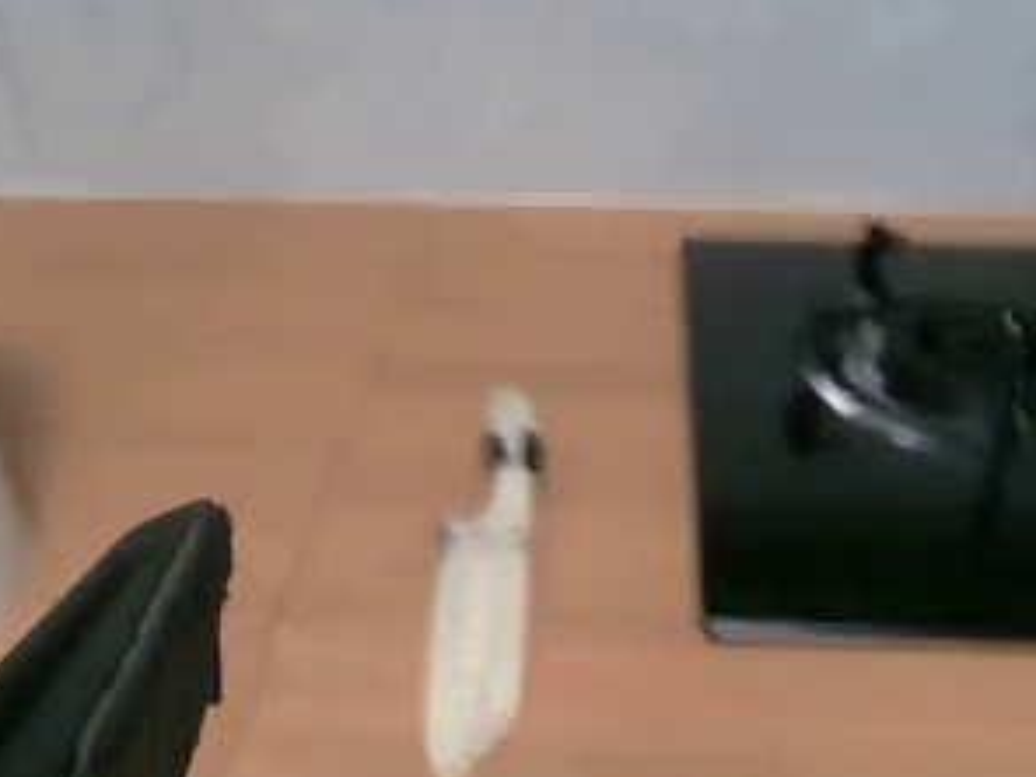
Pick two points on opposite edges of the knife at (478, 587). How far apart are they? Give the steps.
Physical size ≈ 3.9 cm
Opposite edges: (438, 584), (526, 592)
Size in pixels = √((526 - 438)² + (592 - 584)²) = 88 px
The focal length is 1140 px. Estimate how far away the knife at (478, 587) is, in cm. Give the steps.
Distance = focal length · physical size / size in pixels = 1140 · 3.9 / 88 = 50.5 cm
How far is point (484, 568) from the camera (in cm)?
51.5
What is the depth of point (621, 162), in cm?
85.7
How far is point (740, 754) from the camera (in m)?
0.45
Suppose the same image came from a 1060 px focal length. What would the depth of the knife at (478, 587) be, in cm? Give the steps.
Distance = focal length · physical size / size in pixels = 1060 · 3.9 / 88 = 47.0 cm
